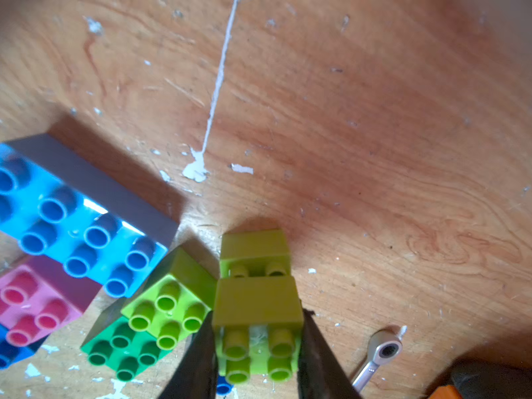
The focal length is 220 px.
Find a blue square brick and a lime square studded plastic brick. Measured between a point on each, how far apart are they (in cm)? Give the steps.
Blue square brick: pixel (44, 197), depth ≈ 8.1 cm
Lime square studded plastic brick: pixel (257, 319), depth ≈ 8.0 cm
Offset in the image plane ≈ 8.7 cm
Depth offset = 8.1 - 8.0 = 0.1 cm
Distance = sqrt(offset in the image plane^2 + depth offset^2) = sqrt(8.7^2 + 0.1^2) = 8.7 cm
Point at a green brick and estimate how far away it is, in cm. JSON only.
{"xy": [169, 309], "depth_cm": 9.9}
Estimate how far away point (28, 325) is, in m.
0.098
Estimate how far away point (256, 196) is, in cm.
10.8
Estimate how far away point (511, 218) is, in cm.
12.5
